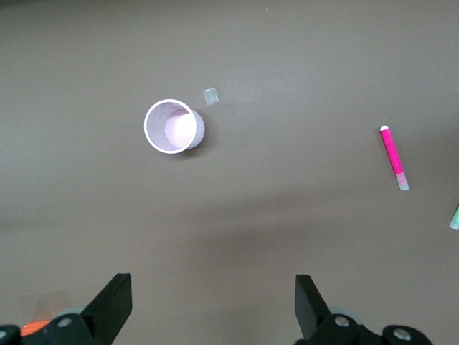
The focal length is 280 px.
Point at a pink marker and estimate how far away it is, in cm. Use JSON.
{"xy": [389, 144], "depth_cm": 52.5}
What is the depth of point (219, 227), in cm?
57.5
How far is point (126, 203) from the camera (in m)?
0.581
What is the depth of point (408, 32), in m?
0.496
